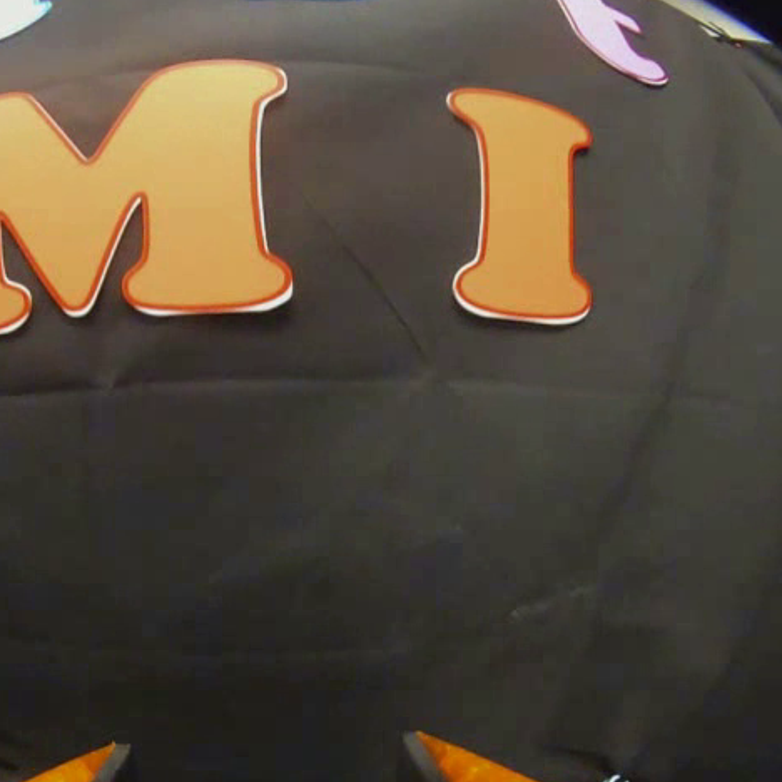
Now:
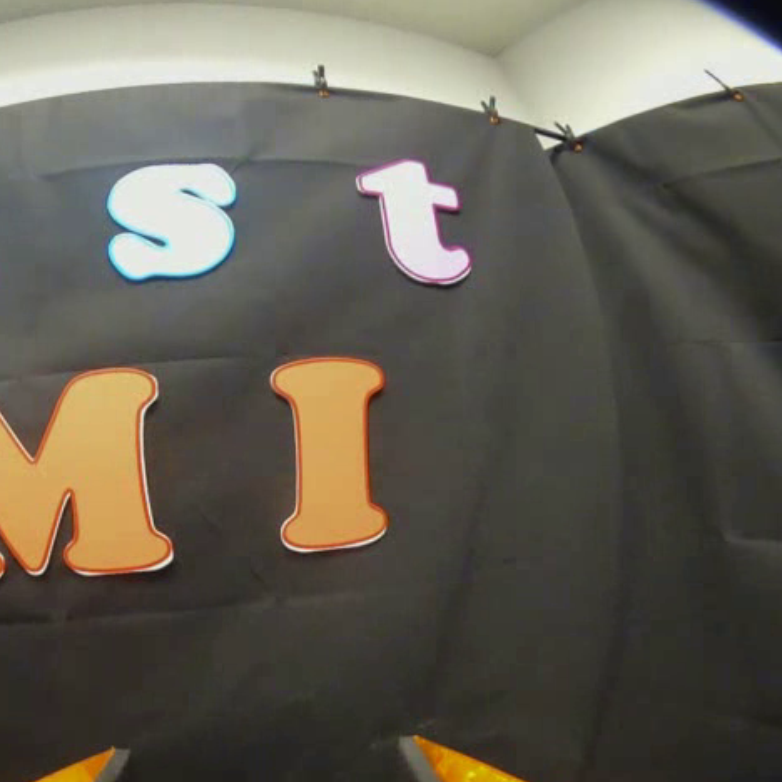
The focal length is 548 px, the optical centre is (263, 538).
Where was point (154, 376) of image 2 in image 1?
[281, 70]
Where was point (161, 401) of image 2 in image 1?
[288, 97]
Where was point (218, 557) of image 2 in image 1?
[358, 304]
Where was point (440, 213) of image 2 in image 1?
[624, 29]
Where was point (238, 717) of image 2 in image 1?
[350, 551]
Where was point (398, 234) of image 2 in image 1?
[584, 25]
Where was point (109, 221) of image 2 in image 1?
out of view
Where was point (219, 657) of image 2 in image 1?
[340, 458]
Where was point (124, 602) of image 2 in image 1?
[209, 363]
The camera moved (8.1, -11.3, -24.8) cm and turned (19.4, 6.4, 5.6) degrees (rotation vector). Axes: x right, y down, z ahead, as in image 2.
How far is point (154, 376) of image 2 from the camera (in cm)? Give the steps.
In image 1: (281, 70)
Lens distortion: too large to triangulate
Depth by eye ~ 73.2 cm
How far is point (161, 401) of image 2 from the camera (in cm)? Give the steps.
In image 1: (288, 97)
Lens distortion: too large to triangulate
Depth by eye ~ 73.7 cm
